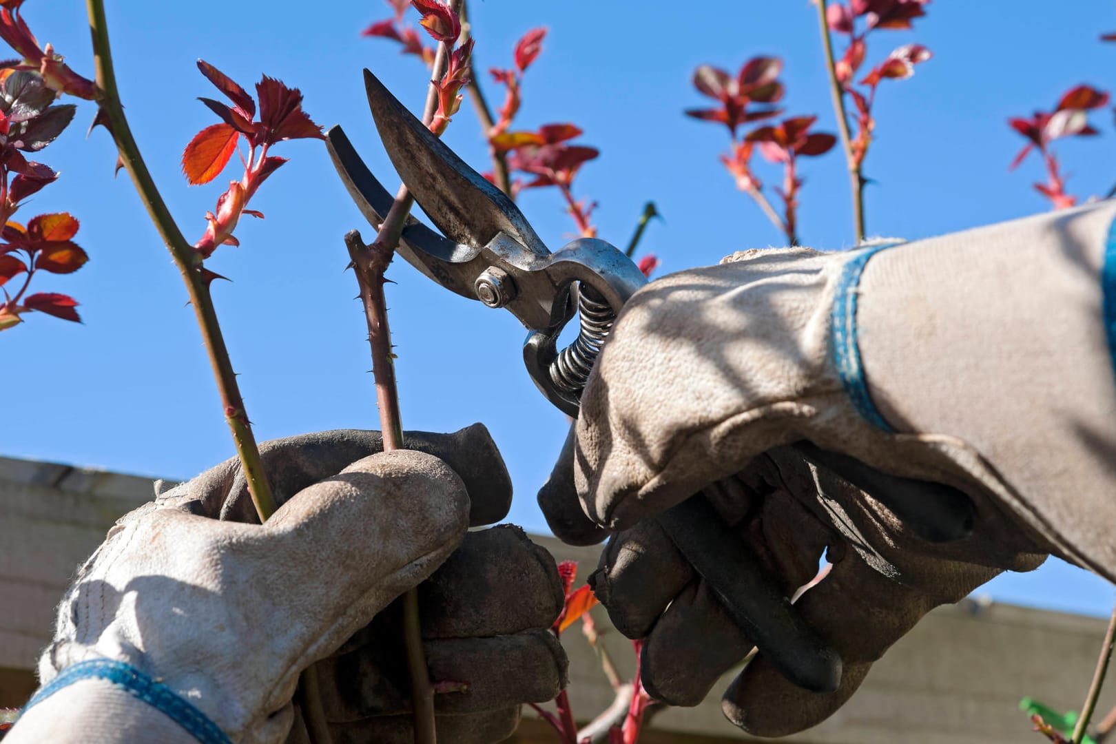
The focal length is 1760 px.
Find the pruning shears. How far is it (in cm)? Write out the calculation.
Location: (563, 374)
Edges: (366, 70), (840, 677)
Size in pixels = √((840 − 366)² + (677 − 70)²) = 770 px
Real size ≈ 22.0 cm
Distance = focal length × real size ÷ size in pixels = 1760 × 22.0 ÷ 770 = 50.3 cm
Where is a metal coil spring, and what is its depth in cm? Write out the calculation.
Location: (585, 342)
Edges: (565, 392), (599, 295)
Size in pixels = √((599 − 565)² + (392 − 295)²) = 103 px
Real size ≈ 2.9 cm
Distance = focal length × real size ÷ size in pixels = 1760 × 2.9 ÷ 103 = 49.6 cm
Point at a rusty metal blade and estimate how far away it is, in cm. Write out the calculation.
Location: (444, 178)
Edges: (364, 83), (547, 254)
Size in pixels = √((547 − 364)² + (254 − 83)²) = 250 px
Real size ≈ 7.2 cm
Distance = focal length × real size ÷ size in pixels = 1760 × 7.2 ÷ 250 = 50.7 cm
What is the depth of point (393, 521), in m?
0.447
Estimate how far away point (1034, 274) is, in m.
0.385
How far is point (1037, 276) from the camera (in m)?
0.384
